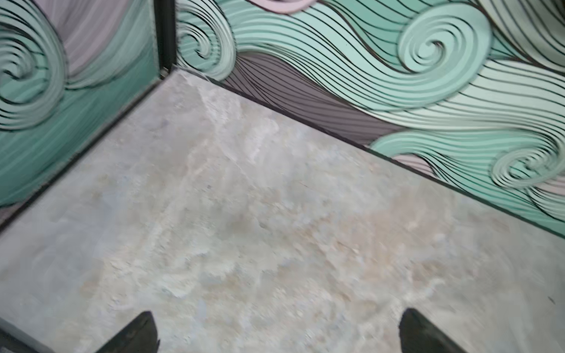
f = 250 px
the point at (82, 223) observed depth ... 11.0in
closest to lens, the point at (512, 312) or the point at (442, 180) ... the point at (512, 312)
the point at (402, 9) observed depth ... 14.9in
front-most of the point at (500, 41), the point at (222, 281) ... the point at (222, 281)
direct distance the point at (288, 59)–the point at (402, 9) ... 7.5in
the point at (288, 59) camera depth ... 18.2in
